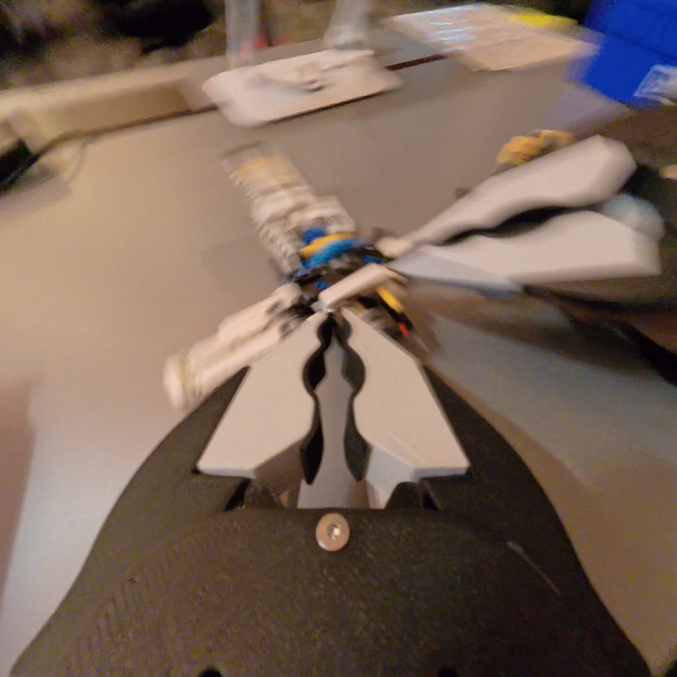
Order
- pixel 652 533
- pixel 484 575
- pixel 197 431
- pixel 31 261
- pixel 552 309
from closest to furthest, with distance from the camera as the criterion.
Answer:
pixel 484 575, pixel 197 431, pixel 652 533, pixel 552 309, pixel 31 261

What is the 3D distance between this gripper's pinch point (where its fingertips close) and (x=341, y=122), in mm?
322

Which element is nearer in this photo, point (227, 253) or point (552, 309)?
point (552, 309)

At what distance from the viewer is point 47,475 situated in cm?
15.7

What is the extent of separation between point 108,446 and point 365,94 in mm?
476

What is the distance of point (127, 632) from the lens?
4.0cm

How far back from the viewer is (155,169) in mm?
303

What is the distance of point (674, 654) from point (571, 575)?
0.16 metres

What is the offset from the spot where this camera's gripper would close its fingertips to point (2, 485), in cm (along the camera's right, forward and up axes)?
(-18.2, 0.2, -9.4)

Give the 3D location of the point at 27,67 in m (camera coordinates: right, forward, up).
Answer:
(-2.427, 2.215, 2.116)

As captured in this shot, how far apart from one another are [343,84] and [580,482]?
509mm

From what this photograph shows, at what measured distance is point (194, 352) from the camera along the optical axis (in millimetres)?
192

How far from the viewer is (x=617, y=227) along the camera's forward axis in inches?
4.37

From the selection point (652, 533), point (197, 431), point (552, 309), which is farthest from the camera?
point (552, 309)

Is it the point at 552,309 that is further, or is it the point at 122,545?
the point at 552,309

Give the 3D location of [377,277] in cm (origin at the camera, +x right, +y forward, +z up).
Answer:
(2.1, 14.9, 3.2)

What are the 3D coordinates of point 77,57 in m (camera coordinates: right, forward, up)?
(-2.133, 2.318, 2.294)

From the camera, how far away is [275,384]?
3.44 inches

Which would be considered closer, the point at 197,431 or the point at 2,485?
the point at 197,431

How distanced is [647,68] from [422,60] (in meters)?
0.29

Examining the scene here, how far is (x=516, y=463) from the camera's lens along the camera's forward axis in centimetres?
6.6

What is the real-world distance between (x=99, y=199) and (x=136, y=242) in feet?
0.27

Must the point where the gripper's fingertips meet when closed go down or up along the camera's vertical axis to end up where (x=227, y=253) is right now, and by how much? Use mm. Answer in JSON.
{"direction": "up", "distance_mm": 58}

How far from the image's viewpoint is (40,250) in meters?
0.24

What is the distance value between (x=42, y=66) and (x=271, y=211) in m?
3.70

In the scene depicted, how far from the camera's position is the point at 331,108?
37.1cm

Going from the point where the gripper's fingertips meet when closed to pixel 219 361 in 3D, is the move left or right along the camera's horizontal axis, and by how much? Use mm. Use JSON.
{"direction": "left", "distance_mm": 75}
